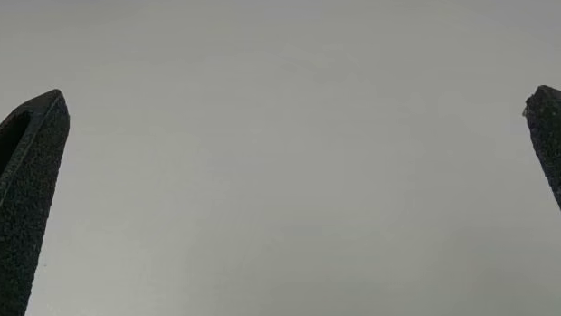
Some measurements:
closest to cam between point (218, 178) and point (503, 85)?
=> point (218, 178)
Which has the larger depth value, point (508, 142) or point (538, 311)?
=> point (508, 142)
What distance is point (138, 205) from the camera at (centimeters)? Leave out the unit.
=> 29.0
